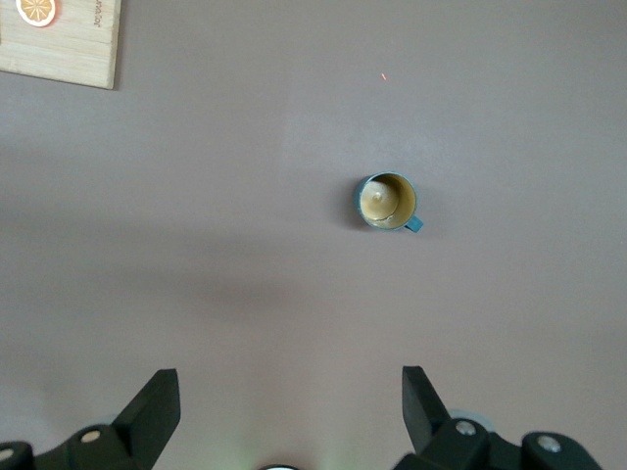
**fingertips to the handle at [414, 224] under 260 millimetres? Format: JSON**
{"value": false}

